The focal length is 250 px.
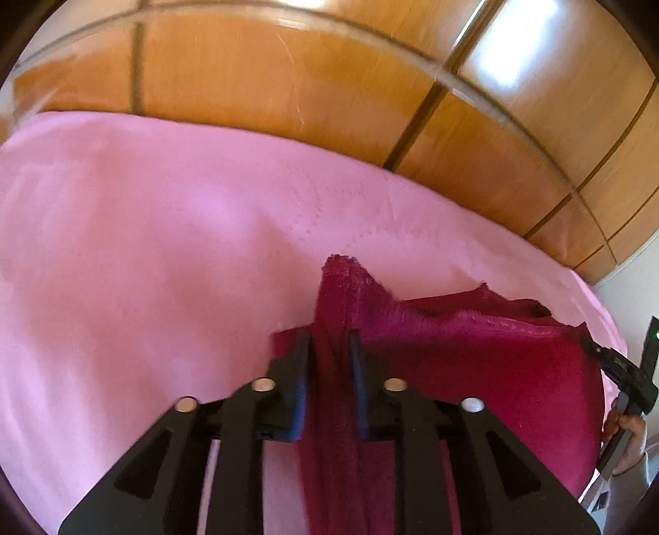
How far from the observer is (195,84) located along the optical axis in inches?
7.39

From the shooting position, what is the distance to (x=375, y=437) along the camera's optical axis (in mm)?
66

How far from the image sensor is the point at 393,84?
0.666 feet

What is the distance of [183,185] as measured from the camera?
0.575 ft

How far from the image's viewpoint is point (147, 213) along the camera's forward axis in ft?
0.49

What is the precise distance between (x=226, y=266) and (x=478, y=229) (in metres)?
0.34

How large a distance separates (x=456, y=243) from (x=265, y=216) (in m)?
0.22

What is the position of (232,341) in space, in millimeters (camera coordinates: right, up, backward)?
(-53, -37, -129)

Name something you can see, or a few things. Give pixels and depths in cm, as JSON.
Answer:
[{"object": "pink bedsheet", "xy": [165, 247], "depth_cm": 14.1}, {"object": "wooden panelled wall", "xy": [288, 82], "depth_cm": 20.3}]

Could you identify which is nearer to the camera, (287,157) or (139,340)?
(139,340)

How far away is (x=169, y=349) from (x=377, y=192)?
0.25m

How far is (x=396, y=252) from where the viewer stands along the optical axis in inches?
8.84

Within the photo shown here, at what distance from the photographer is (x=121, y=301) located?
0.366 ft

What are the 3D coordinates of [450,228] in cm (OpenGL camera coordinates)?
(15.4, 5.8, -29.4)

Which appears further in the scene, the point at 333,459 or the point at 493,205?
the point at 493,205

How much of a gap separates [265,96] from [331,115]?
3.03 inches

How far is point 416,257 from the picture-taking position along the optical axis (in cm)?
23.2

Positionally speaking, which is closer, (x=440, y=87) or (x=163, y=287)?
(x=163, y=287)
